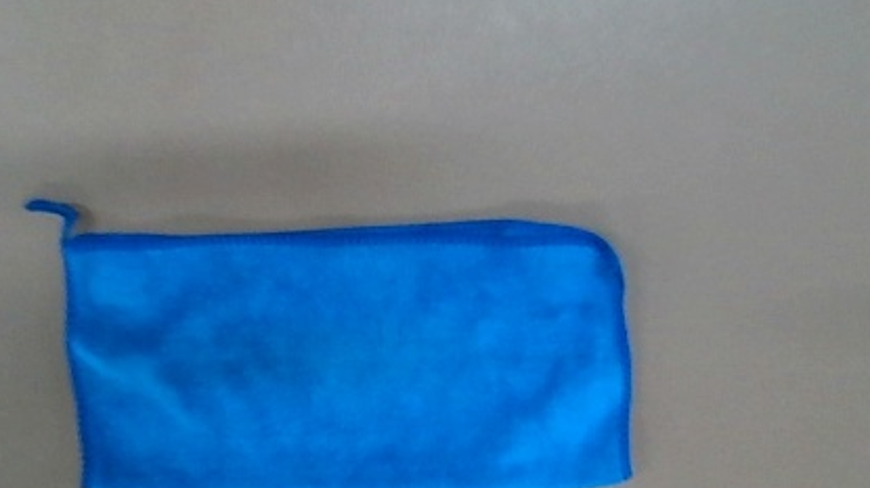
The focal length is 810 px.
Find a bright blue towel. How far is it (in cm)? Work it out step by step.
Position in the image: (407, 359)
Edge pixels: (68, 347), (630, 361)
Size in pixels = sqrt((630 - 68)^2 + (361 - 347)^2) = 562 px
Real size: about 29.6 cm
Distance = focal length * real size / size in pixels = 810 * 29.6 / 562 = 42.7 cm
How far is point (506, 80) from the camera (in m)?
0.397
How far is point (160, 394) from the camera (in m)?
0.434
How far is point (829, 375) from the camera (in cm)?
43.5
